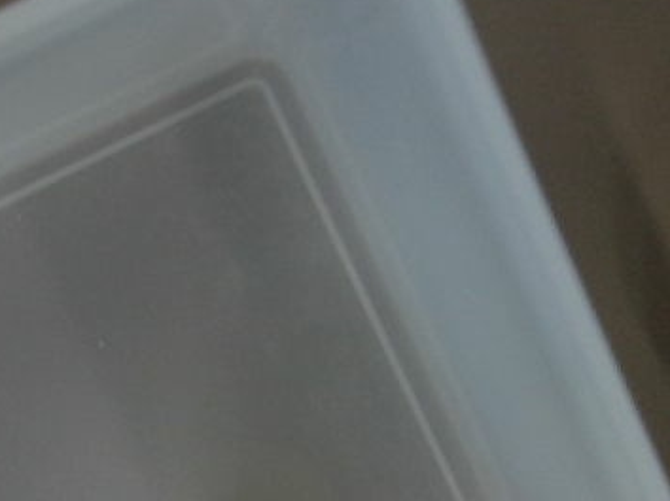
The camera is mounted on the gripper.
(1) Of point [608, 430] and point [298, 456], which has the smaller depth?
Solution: point [608, 430]
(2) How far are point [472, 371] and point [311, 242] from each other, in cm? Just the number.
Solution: 5.8
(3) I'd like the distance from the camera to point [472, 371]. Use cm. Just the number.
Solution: 25.1
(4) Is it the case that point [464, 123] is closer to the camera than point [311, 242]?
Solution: Yes.
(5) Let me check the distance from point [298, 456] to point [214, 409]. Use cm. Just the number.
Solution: 2.6
